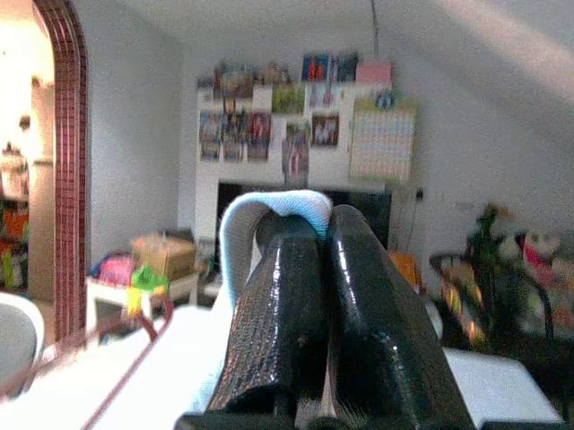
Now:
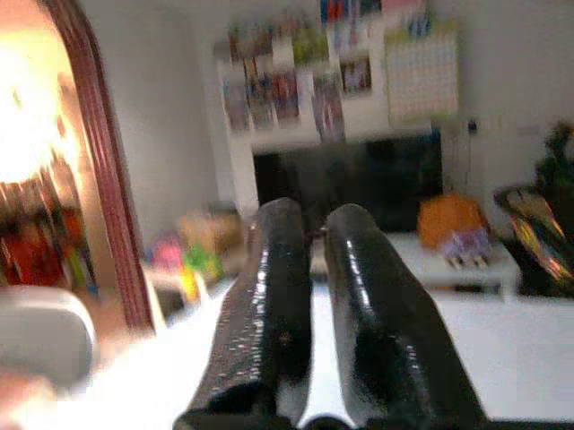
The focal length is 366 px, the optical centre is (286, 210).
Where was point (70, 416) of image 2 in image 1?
[31, 403]
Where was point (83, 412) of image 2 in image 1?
[44, 401]
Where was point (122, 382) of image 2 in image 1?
[81, 379]
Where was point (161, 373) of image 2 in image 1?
[119, 375]
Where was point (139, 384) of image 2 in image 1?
[98, 382]
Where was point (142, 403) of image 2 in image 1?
[100, 398]
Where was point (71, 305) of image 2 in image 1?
[23, 305]
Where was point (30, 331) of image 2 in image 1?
out of view
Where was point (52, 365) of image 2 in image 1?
out of view
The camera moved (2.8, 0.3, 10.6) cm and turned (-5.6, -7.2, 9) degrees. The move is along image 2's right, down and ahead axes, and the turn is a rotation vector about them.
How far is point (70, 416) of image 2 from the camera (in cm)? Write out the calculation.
Match in image 1: (31, 403)
Lens distortion: small
With the camera's turn undone = (31, 403) rotated by (5.6, 7.2, -9) degrees = (130, 378)
Disparity in x = 130 - 70 = 60 px
Pixels from centre = 130 - 286 = -156 px
Depth = (focal length * move right - pixels from centre * move ahead) / disparity = (366 * 2.8 - (-156) * 10.6) / 60 = (1024.8 - (-1653.6)) / 60 = 2678.4 / 60 = 44.6 cm
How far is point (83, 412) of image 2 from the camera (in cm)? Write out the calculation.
Match in image 1: (44, 401)
Lens distortion: small
With the camera's turn undone = (44, 401) rotated by (5.6, 7.2, -9) degrees = (140, 375)
Disparity in x = 140 - 83 = 57 px
Pixels from centre = 140 - 286 = -146 px
Depth = (focal length * move right - pixels from centre * move ahead) / disparity = (366 * 2.8 - (-146) * 10.6) / 57 = (1024.8 - (-1547.6)) / 57 = 2572.4 / 57 = 45.1 cm
